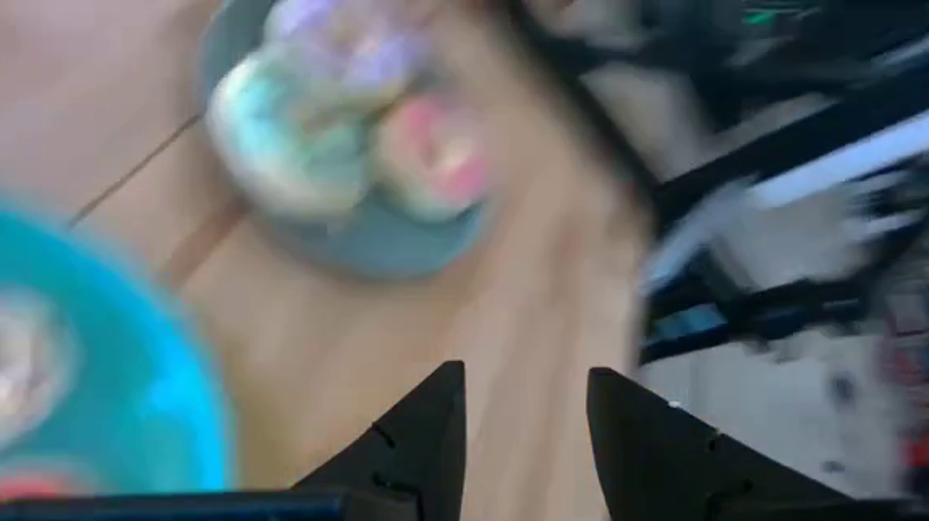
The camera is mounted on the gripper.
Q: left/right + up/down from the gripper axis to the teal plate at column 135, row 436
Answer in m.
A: left by 0.158 meters / down by 0.073 meters
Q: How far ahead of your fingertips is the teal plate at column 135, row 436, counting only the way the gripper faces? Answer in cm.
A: 8.7 centimeters
